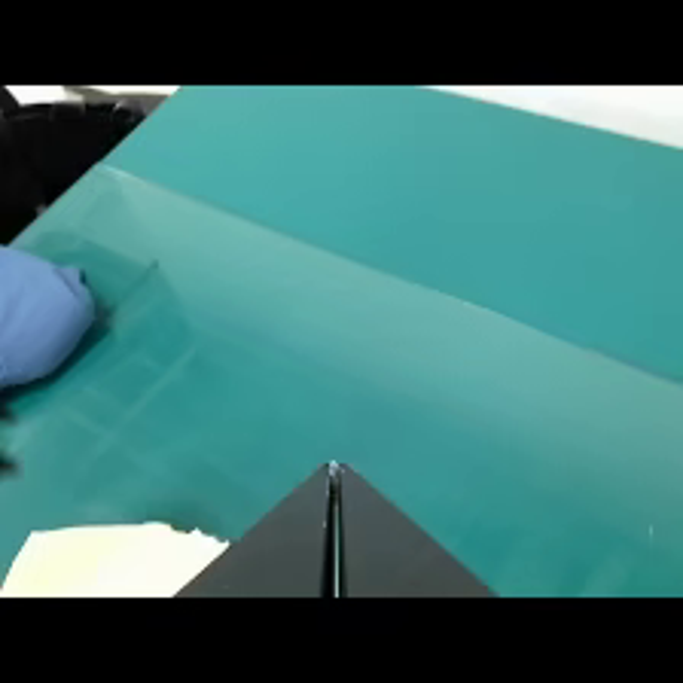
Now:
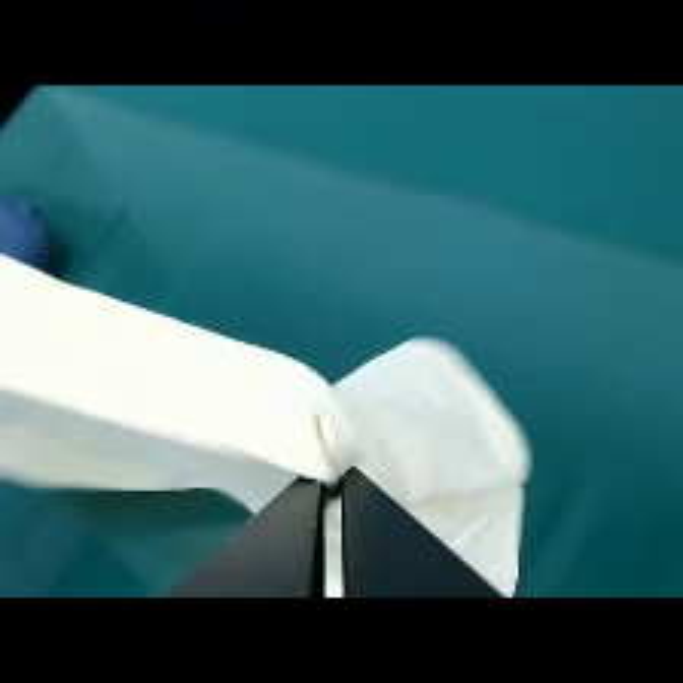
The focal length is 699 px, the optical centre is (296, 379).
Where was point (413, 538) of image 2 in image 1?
on the gripper
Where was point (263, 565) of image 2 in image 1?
on the gripper
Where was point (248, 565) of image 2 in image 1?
on the gripper
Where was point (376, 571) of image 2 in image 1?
on the gripper
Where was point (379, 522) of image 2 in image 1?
on the gripper
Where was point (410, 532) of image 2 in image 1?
on the gripper
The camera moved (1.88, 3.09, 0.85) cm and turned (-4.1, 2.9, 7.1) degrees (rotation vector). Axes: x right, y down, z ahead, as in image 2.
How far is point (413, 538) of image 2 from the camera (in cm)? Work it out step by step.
Match in image 1: it moves with the camera, so can't triangulate
Estimated depth ≈ 12.6 cm
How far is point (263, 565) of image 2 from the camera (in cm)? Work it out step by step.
Match in image 1: it moves with the camera, so can't triangulate
Estimated depth ≈ 11.3 cm
